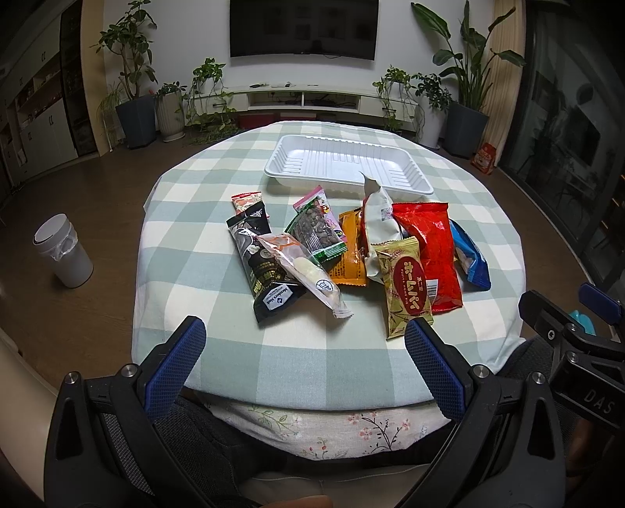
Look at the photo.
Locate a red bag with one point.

[430, 254]

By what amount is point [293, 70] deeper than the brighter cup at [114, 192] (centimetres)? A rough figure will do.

No brighter cup in view.

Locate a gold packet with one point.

[406, 283]

